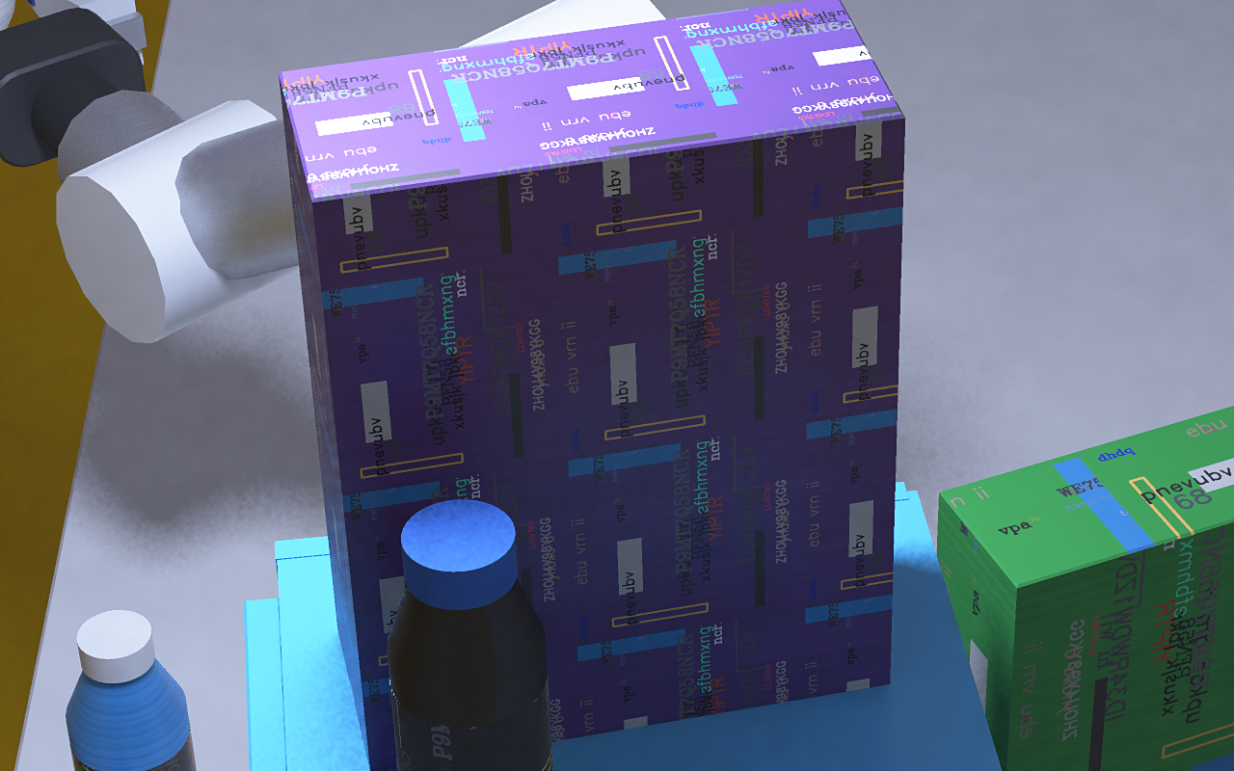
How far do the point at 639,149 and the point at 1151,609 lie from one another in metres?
0.335

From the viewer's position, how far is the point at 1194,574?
1.103 metres

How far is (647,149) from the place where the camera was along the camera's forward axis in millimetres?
853

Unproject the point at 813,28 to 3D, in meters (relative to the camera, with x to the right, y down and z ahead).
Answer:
(0.054, -0.098, 0.900)

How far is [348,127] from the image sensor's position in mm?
866

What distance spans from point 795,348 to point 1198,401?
77.5cm

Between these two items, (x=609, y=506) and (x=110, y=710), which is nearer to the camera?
(x=609, y=506)

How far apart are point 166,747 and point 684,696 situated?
418 millimetres

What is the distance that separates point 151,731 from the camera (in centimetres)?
132.1

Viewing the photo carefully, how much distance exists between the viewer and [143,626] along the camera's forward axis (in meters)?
1.318

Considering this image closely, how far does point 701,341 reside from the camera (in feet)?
2.927

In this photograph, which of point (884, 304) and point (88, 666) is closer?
point (884, 304)

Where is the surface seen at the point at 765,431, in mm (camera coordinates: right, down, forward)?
(42, 13, 915)

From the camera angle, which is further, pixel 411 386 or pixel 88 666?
pixel 88 666

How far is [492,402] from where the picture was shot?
88.9 cm

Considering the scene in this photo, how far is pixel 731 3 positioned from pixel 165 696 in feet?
2.544

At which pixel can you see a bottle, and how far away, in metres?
(467, 648), 0.859 metres

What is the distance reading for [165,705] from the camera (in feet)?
4.349
